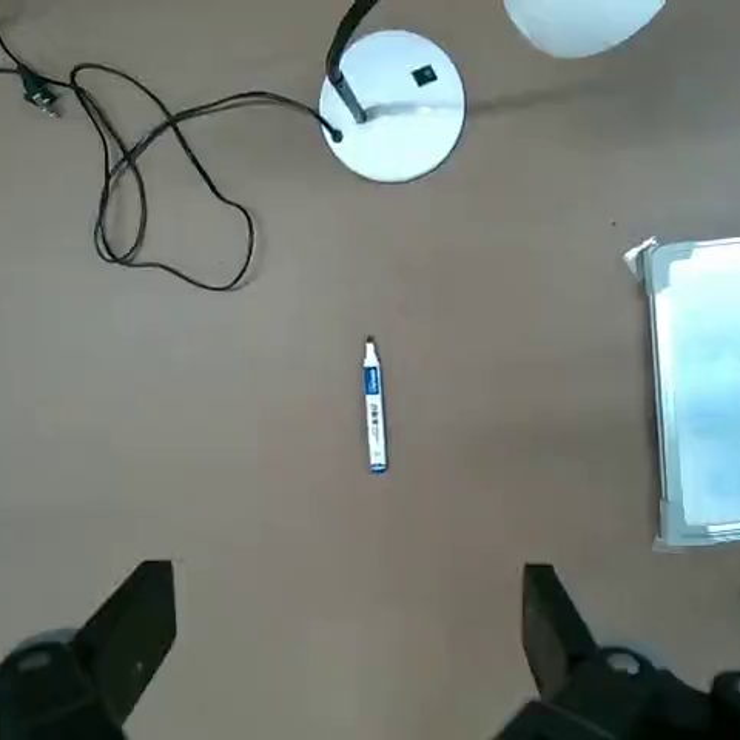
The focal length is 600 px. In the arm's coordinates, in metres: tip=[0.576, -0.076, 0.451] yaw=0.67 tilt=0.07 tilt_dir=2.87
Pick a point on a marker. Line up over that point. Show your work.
Marker: at (375, 404)
Spot straight below the gripper: (400, 396)
Gap right in the picture ≈ -0.025 m
Gap up in the picture ≈ -0.008 m
Picture right, in the arm's axes = (cos(yaw), sin(yaw)) = (cos(0.67), sin(0.67)) = (0.784, 0.621)
Picture up, in the arm's axes = (-sin(yaw), cos(yaw)) = (-0.621, 0.784)
Move = gap right × picture right + gap up × picture up = -0.025 × (0.784, 0.621) + (-0.008) × (-0.621, 0.784) = (-0.015, -0.022) m
Goal = tip + move = (0.576, -0.076) + (-0.015, -0.022) = (0.561, -0.098) m
Length of the move = √((-0.015)² + (-0.022)²) = 0.027 m
Lined up before the move (within 0.02 m)? 0.027 ≥ 0.02, so no
